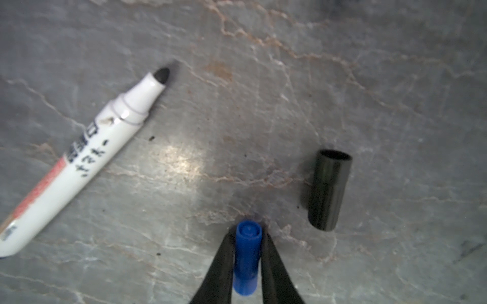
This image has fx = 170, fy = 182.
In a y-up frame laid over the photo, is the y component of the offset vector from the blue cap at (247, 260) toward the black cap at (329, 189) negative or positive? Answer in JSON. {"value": "positive"}
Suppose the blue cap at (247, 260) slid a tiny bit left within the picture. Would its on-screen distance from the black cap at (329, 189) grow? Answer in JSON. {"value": "yes"}
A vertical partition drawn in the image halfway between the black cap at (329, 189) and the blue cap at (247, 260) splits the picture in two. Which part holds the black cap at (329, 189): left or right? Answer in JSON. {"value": "right"}
